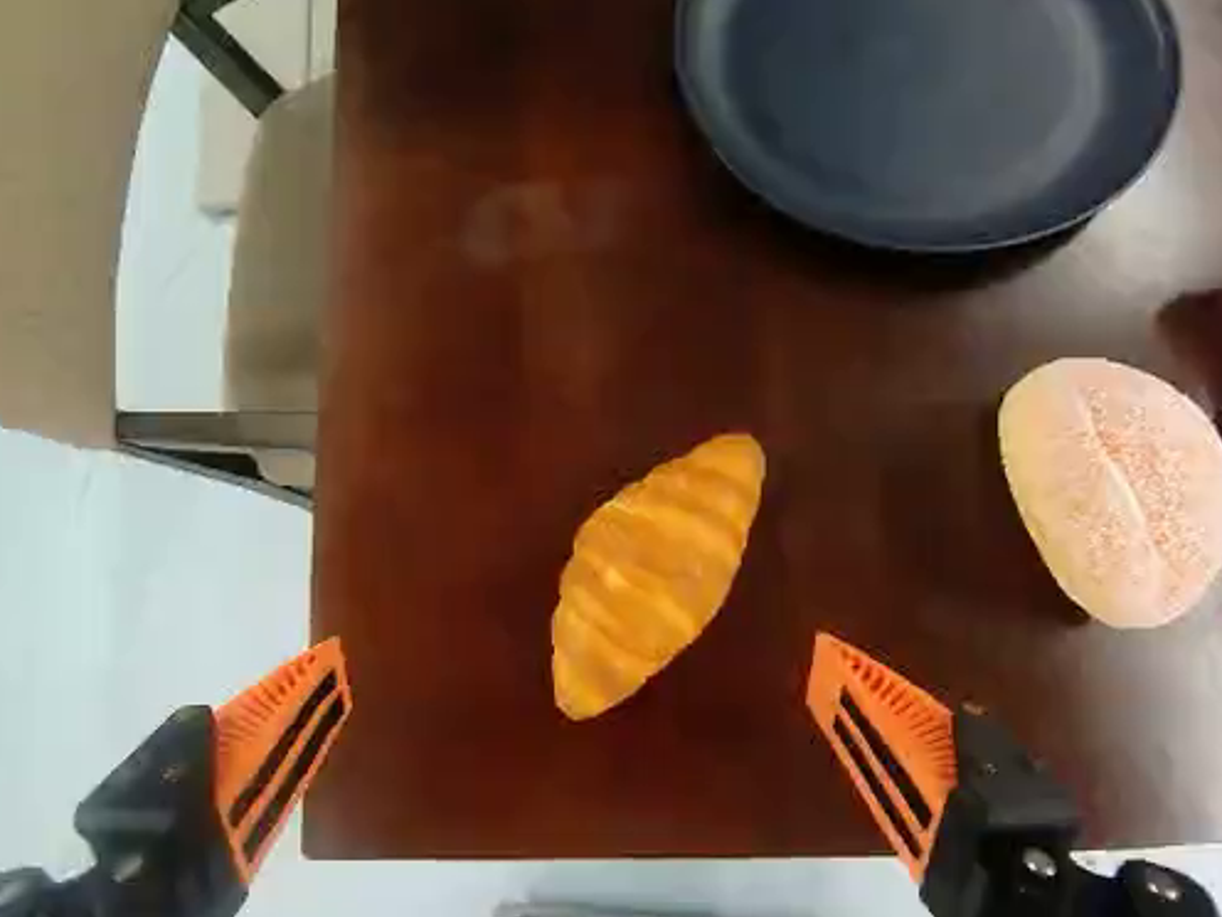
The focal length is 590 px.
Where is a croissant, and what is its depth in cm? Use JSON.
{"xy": [659, 573], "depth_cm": 23.7}
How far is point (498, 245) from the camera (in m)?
0.317
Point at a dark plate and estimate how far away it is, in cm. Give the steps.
Location: (930, 77)
Endpoints: (678, 87), (1178, 87)
Size in pixels = 1178 - 678 = 500 px
Real size ~ 25.4 cm
Depth = focal length * real size / size in pixels = 590 * 25.4 / 500 = 30.0 cm
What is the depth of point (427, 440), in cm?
30.2
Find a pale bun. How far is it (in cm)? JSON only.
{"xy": [1117, 491], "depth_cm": 21.8}
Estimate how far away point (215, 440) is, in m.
0.480
